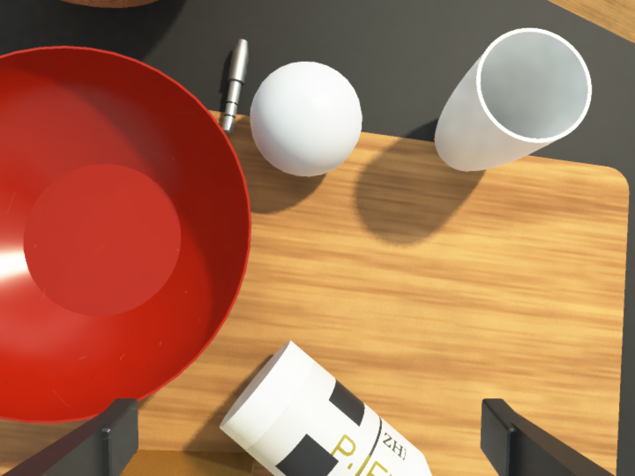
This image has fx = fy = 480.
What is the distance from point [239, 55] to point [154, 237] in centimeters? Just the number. 11.0
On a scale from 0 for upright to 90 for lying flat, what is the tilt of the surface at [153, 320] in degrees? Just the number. 53
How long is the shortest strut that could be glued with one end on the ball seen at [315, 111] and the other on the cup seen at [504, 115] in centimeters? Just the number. 4.2
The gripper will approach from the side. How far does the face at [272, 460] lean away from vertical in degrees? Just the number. 47
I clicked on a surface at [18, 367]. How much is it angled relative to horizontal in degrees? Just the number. 50
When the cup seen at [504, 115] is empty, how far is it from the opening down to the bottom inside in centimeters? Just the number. 7.5
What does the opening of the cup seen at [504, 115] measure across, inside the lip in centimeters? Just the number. 4.7
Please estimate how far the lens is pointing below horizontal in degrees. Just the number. 83
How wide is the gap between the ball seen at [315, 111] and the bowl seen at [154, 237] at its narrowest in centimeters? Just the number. 1.6
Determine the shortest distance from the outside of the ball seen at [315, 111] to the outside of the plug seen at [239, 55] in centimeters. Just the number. 1.7
